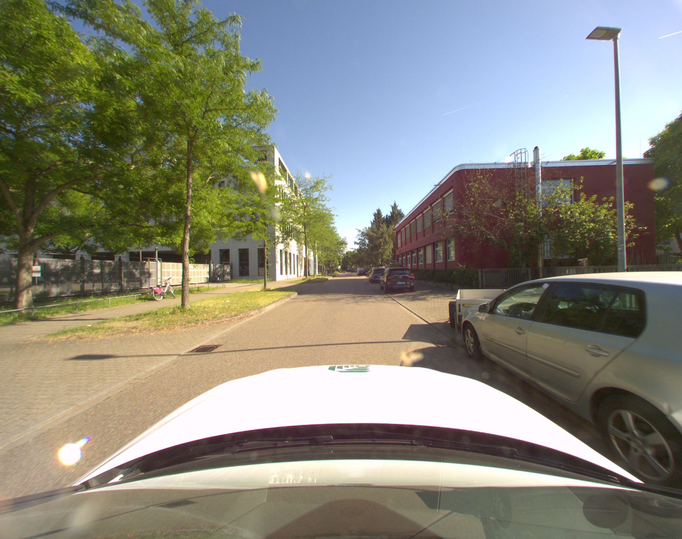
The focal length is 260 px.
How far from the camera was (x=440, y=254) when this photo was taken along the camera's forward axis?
980 inches

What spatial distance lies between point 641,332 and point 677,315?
208 mm

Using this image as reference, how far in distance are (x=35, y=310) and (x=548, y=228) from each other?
954 inches

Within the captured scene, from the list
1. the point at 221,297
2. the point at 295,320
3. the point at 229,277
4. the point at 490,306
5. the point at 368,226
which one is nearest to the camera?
the point at 490,306

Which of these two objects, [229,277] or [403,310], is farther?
[229,277]

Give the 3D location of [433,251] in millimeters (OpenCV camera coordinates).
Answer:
(8521, -1553, 24841)

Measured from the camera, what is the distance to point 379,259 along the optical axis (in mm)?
55521

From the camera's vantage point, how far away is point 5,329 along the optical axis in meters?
7.00

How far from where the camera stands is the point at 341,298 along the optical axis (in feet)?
44.6

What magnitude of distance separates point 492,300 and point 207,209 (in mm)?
8551

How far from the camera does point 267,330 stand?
22.2 feet

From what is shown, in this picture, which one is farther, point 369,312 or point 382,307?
point 382,307

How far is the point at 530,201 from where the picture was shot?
605 inches

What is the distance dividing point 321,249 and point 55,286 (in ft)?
130

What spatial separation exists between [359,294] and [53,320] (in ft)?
40.6

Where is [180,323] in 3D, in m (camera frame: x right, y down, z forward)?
(-4.75, 1.57, 7.31)

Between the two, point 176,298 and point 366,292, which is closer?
point 176,298

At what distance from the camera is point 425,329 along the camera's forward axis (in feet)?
21.4

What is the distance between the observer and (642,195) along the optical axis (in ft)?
59.4

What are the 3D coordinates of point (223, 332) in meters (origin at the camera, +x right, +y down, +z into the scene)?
(-3.19, 1.66, 6.68)

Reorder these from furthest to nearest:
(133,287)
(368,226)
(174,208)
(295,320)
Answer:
(368,226), (133,287), (174,208), (295,320)

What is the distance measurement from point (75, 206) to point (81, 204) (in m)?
0.29

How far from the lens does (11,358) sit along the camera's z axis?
15.4 ft
